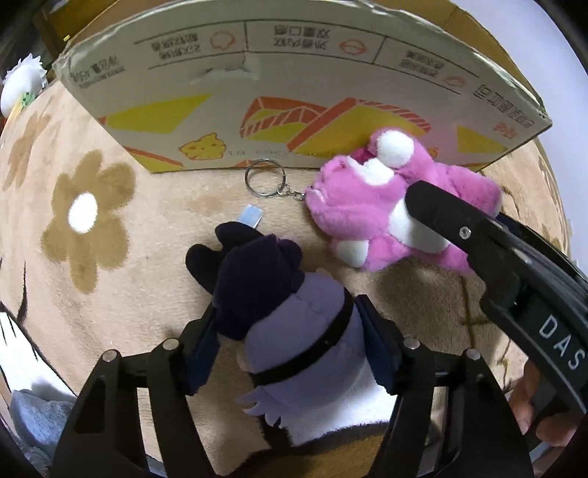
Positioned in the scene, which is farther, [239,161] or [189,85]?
[239,161]

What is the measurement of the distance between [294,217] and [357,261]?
45mm

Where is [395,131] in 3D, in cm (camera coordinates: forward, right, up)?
(8.8, 4.8, 5.0)

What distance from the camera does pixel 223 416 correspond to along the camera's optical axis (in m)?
0.107

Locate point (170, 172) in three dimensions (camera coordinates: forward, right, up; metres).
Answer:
(0.132, -0.080, 0.046)

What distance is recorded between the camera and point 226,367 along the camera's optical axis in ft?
0.375

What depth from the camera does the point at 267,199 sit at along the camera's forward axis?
13.4cm

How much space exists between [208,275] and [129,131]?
0.267 feet

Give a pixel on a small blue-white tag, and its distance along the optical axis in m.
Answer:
[252,214], 0.130 m

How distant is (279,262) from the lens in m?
0.096

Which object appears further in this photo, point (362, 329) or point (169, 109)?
point (362, 329)

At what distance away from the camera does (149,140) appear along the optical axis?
9.1cm

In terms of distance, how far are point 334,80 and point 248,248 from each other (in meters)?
0.073

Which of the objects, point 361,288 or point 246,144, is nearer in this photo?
point 246,144

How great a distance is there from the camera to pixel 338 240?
11.4cm

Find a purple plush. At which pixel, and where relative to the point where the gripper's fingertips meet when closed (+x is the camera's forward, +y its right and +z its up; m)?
[279, 305], offset (-0.041, -0.004, 0.008)

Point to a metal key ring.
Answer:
[265,177]

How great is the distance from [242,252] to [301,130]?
2.41 inches

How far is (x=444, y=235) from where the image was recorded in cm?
7.9

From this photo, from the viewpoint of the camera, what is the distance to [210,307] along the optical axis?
0.320 feet
